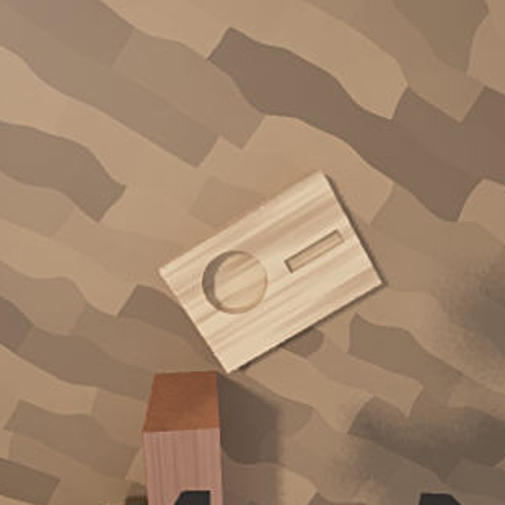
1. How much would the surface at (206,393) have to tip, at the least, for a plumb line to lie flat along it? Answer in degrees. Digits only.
0
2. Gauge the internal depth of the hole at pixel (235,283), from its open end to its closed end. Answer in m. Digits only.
0.009
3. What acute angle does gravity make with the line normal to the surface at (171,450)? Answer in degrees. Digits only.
0
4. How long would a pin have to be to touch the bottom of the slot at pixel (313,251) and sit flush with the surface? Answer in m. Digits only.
0.005
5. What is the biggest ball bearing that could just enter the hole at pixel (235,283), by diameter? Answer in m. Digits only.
0.028
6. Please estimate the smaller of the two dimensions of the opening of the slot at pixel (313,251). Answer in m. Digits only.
0.007
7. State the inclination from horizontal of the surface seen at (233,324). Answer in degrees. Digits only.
0
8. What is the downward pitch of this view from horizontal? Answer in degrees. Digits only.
77
